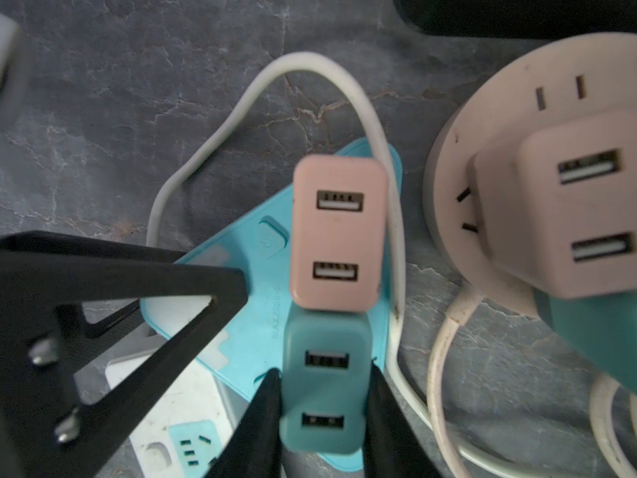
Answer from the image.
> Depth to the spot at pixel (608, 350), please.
7.4cm
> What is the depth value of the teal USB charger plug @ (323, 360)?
8.0cm
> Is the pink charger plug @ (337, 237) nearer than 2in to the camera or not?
no
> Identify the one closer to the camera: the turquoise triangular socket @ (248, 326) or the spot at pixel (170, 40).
the turquoise triangular socket @ (248, 326)
